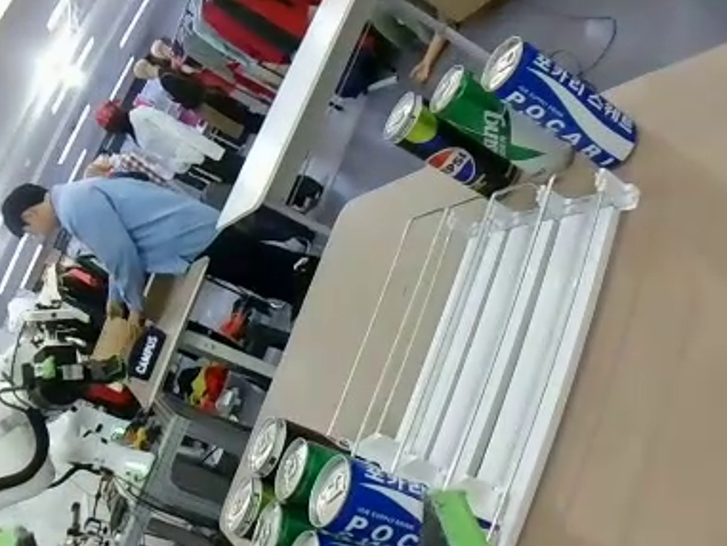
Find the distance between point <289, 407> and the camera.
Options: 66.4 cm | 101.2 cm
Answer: 101.2 cm
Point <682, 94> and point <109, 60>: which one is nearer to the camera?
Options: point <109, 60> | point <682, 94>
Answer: point <682, 94>
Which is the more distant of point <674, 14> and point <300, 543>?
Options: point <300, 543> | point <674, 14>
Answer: point <674, 14>
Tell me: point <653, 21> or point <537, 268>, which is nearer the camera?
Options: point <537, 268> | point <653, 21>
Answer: point <537, 268>
